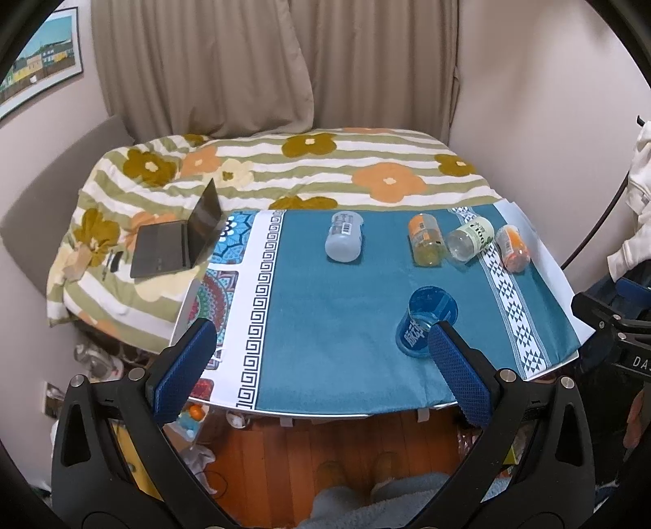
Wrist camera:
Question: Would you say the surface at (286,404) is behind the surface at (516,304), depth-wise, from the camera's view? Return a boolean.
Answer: false

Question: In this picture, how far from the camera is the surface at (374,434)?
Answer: 0.779 meters

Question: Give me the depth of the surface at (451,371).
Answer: 0.083 meters

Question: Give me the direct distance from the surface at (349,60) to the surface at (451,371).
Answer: 1.552 meters

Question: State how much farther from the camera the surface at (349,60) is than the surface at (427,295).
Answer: 0.842 meters

